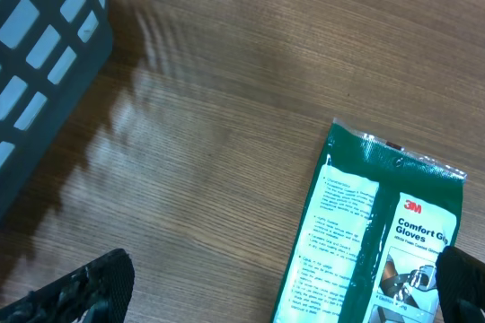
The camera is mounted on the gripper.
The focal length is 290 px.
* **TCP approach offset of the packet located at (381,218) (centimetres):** 13
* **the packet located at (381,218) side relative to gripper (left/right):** right
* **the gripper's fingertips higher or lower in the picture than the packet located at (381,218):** lower
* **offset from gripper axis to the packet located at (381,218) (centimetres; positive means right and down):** (8, 8)
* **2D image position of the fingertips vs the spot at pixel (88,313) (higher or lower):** higher
